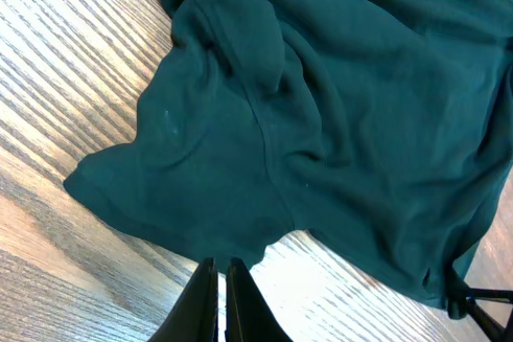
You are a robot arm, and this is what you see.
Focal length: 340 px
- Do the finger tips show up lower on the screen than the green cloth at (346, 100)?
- yes
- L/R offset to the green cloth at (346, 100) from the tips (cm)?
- right: 10.1 centimetres
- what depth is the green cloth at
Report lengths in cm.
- 28.2 centimetres
